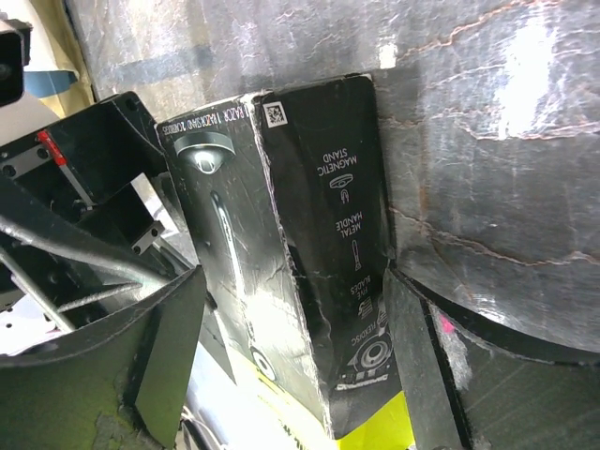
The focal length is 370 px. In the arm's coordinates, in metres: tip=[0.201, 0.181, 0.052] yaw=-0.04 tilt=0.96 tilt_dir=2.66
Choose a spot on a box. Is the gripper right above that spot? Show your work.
Box: at (277, 172)
Where the gripper would land: (293, 277)
Offset right in the image ≈ 0.006 m, after correcting for the viewing angle (in raw pixels, the point is left of the landing spot)
Offset up in the image ≈ 0.049 m
Image right, in the arm's axes = (cos(yaw), sin(yaw)) = (cos(-0.04), sin(-0.04)) = (0.999, -0.040)
Image up, in the arm's axes = (-sin(yaw), cos(yaw)) = (0.040, 0.999)
Move = offset right × image right + offset up × image up = 0.006 × (0.999, -0.040) + 0.049 × (0.040, 0.999) = (0.008, 0.049) m
New position = tip + move = (0.201, 0.181) + (0.008, 0.049) = (0.209, 0.230) m
Length of the move = √(0.008² + 0.049²) = 0.050 m
Lined up (within 0.02 m)? 0.050 ≥ 0.02, so no
